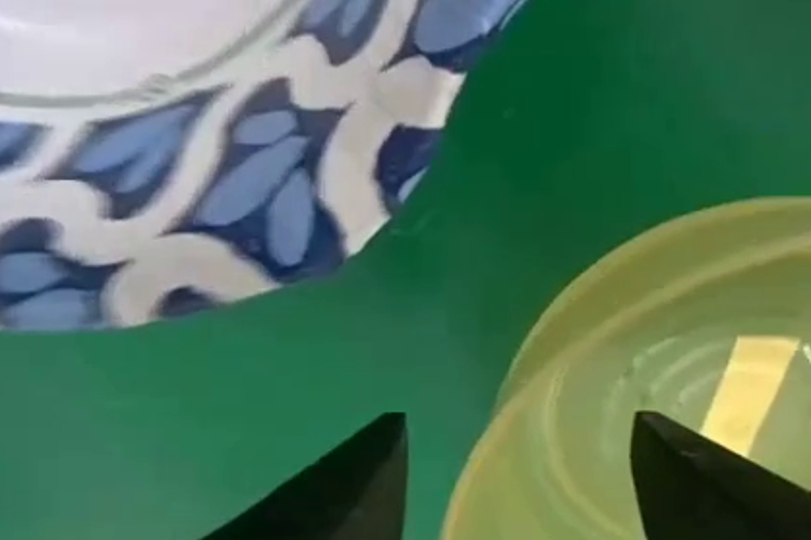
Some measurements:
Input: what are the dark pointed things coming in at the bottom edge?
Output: They look like the fingers of the gripper.
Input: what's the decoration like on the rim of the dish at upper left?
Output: white scrolls and light blue petal shapes on dark blue
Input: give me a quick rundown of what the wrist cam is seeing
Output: A blue and white patterned plate or dish sits at the upper left on a green surface, partly out of frame. At the lower right is a translucent yellow-green bowl-like container, also cut off by the edge. Two dark gripper fingers poke in from the bottom.
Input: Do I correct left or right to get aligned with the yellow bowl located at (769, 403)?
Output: Pretty sure it's right.
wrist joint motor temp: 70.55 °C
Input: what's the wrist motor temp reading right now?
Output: The wrist joint motor is reading 70.55 °C.
